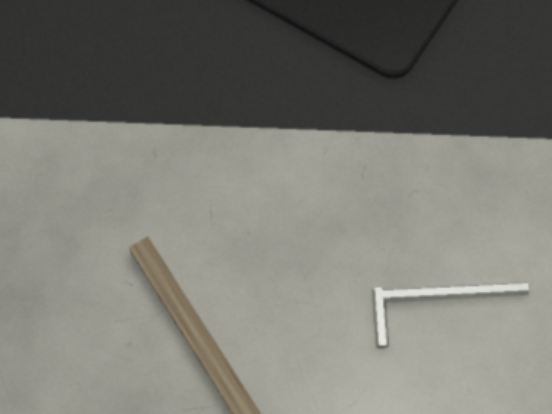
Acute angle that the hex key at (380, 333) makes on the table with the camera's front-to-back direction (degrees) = 89
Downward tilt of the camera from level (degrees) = 68
